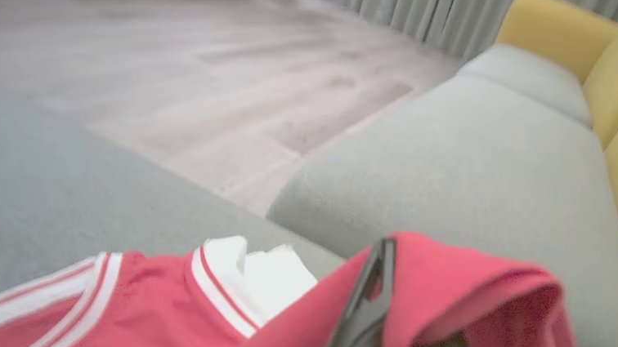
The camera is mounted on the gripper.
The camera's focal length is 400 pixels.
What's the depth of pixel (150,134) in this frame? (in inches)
49.2 in
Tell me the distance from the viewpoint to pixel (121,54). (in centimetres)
166.4 cm
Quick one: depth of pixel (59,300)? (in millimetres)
299 mm
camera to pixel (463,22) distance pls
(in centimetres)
317.8 cm
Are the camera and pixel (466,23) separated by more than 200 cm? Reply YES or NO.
YES
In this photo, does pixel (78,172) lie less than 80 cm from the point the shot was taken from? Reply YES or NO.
YES
